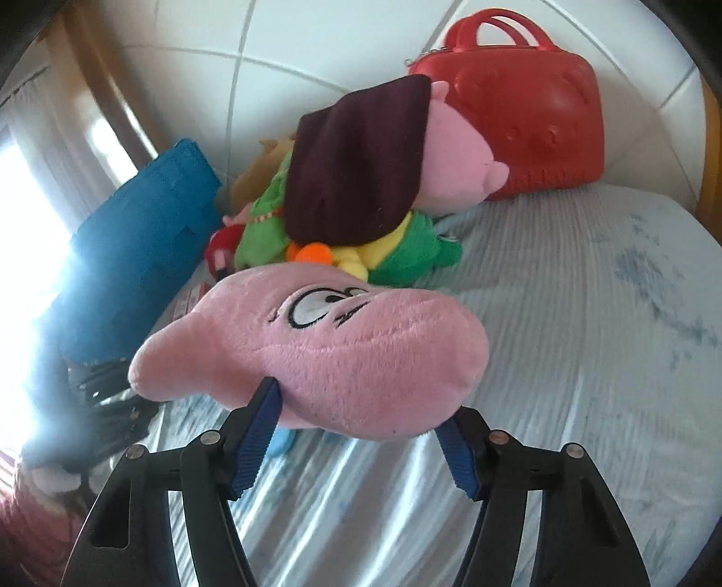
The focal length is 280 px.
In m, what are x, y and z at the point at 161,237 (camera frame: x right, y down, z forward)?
(-0.432, -0.156, 0.494)

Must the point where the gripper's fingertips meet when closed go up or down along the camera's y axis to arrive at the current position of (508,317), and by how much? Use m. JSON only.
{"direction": "up", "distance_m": 0.027}

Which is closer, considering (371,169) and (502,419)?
(502,419)

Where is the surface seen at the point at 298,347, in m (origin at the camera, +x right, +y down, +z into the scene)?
(-0.024, 0.016, 0.113)

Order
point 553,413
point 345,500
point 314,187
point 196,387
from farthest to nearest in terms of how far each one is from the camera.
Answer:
point 314,187, point 345,500, point 553,413, point 196,387

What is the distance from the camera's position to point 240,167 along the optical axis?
0.740 meters

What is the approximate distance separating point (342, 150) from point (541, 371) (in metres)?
0.277

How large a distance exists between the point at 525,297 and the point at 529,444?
0.493 ft

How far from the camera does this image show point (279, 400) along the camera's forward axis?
0.357 ft

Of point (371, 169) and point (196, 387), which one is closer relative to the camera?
point (196, 387)

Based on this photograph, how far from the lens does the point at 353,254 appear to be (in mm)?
262

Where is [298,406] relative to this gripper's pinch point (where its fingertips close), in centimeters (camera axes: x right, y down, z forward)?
(-2.5, 0.4, -2.1)

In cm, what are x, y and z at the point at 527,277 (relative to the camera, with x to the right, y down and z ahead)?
(18.9, -3.3, 26.3)

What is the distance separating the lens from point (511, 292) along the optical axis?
0.260 meters

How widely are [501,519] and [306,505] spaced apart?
21.4 cm

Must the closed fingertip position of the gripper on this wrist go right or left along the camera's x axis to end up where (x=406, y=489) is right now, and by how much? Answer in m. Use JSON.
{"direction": "right", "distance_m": 0.038}

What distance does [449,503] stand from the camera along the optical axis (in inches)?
6.34

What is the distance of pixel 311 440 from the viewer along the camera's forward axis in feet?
0.781

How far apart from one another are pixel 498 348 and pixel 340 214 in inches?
7.63

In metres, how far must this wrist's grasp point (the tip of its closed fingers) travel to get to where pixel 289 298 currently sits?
0.054

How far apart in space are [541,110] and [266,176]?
0.487 m

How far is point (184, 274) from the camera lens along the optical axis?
1.948ft

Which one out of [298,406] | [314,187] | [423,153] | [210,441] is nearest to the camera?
[210,441]

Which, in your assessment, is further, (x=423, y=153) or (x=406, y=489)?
(x=423, y=153)

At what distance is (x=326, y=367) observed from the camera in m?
0.103

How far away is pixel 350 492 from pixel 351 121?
343 millimetres

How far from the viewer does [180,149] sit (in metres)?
0.503
